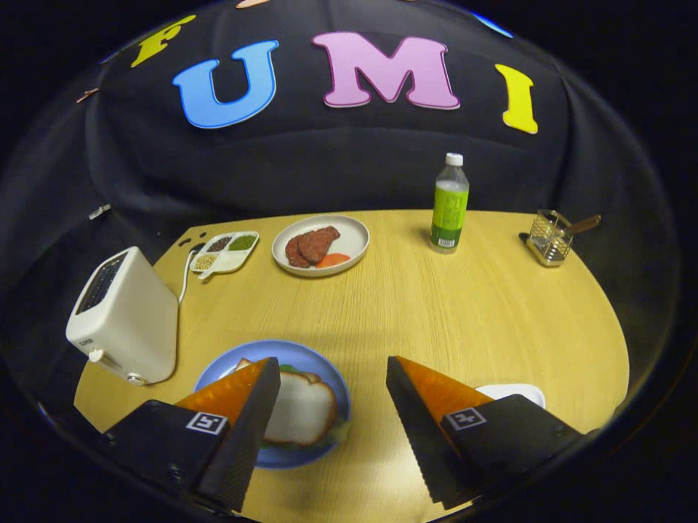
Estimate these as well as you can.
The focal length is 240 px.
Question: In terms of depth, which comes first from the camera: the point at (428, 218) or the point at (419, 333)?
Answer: point at (419, 333)

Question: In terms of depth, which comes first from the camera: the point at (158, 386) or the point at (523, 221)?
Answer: point at (158, 386)

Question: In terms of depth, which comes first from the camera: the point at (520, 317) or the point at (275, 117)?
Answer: point at (520, 317)

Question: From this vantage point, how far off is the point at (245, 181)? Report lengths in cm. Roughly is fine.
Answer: 61

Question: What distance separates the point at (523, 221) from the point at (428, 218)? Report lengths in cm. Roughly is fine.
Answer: 30

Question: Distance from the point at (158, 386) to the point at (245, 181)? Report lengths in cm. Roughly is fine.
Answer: 63

